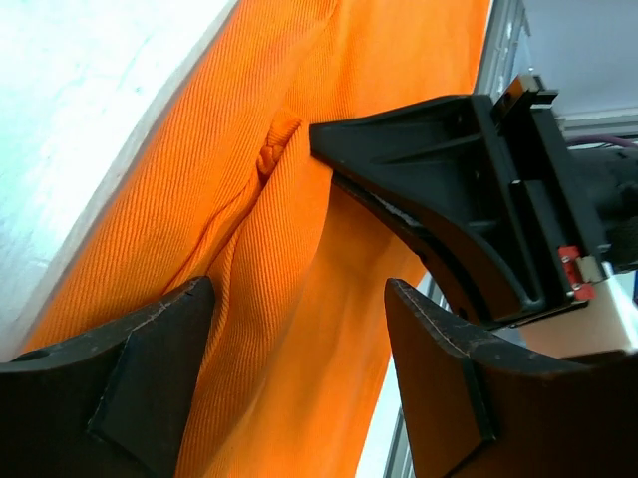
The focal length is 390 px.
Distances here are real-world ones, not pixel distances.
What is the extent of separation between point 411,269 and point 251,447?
15.9 centimetres

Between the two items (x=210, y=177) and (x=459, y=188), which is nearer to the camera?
(x=210, y=177)

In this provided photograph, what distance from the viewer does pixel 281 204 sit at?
0.161 m

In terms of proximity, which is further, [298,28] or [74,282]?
[298,28]

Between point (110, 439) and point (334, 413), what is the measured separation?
0.183m

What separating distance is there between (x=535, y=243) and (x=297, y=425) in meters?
0.150

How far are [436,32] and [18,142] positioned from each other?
0.273m

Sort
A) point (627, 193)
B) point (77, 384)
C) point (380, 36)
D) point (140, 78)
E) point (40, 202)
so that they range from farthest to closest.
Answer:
point (380, 36) > point (627, 193) > point (140, 78) > point (40, 202) > point (77, 384)

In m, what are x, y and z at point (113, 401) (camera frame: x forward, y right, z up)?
(0.078, -0.040, -0.032)

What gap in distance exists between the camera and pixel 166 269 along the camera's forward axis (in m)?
0.140

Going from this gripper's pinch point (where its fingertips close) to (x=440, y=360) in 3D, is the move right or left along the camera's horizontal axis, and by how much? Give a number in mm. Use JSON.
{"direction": "right", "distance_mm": 33}

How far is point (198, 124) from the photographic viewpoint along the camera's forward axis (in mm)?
145

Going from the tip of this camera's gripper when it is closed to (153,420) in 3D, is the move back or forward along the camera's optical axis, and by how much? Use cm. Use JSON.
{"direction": "back", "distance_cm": 5.2}

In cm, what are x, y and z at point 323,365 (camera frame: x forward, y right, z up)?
(22.5, 0.7, -7.1)

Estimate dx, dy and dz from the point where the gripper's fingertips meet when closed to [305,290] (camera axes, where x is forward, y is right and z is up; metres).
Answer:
(0.057, 0.002, -0.008)

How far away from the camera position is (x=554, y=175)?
15.2 centimetres

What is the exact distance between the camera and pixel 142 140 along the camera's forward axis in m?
0.140

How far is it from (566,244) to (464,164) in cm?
5.6

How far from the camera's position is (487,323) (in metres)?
0.169

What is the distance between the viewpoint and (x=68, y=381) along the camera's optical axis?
0.064 meters

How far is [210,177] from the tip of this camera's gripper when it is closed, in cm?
5.3

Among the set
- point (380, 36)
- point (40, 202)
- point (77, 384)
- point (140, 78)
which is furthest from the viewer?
point (380, 36)

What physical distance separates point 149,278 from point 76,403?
0.072 meters

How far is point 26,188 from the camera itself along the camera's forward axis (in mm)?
114

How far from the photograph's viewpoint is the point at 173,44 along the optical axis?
0.480ft

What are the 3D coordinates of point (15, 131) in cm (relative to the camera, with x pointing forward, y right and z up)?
(11.1, -8.5, 3.2)

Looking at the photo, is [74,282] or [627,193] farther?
[627,193]
